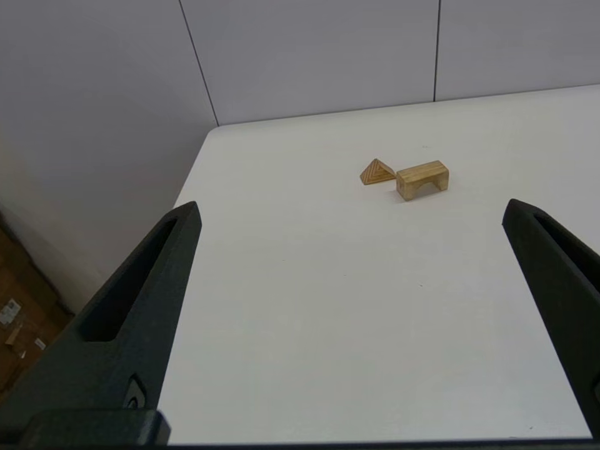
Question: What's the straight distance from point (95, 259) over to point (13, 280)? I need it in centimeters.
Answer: 21.2 cm or so.

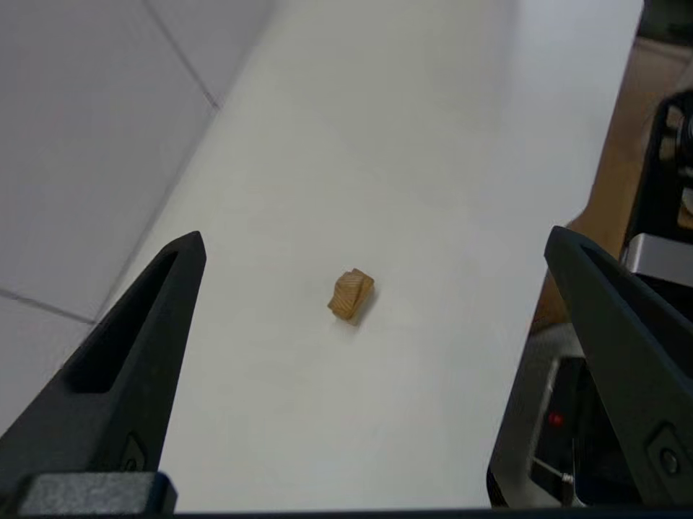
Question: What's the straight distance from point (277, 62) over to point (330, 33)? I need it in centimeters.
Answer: 10.4 cm or so.

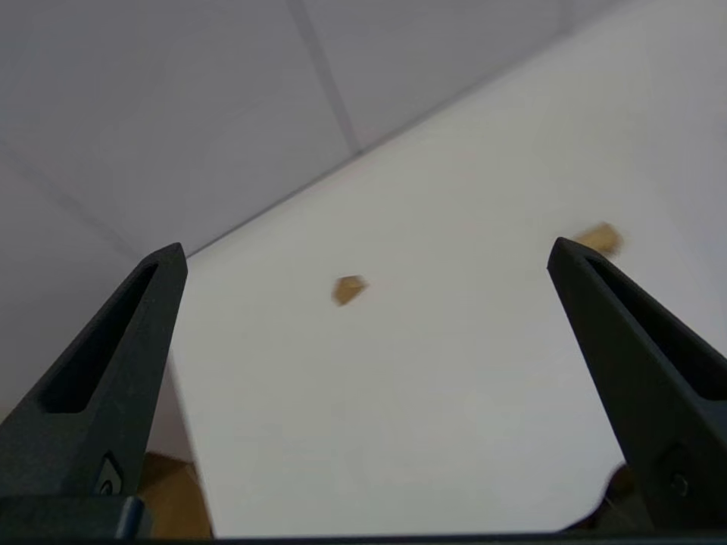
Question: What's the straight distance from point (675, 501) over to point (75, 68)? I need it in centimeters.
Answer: 65.1 cm or so.

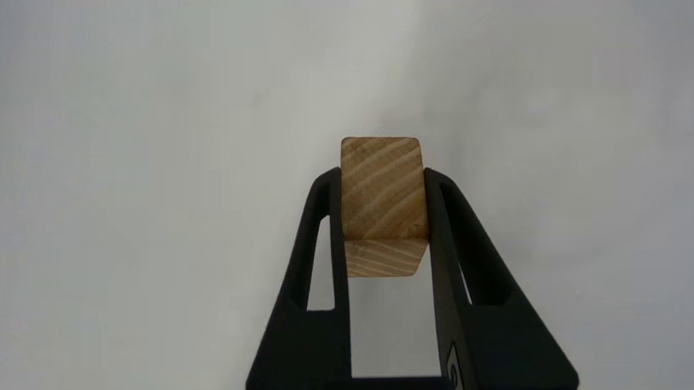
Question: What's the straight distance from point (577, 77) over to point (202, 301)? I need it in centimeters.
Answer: 23.9 cm or so.

